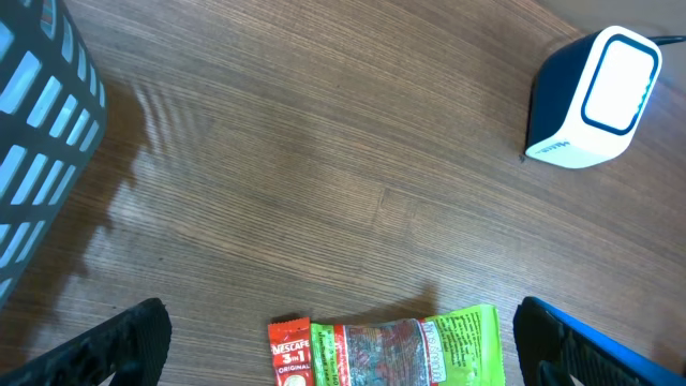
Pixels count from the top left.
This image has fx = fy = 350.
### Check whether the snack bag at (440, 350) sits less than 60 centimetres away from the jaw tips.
Yes

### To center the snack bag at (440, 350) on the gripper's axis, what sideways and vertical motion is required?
Right by 7.9 centimetres, down by 17.0 centimetres

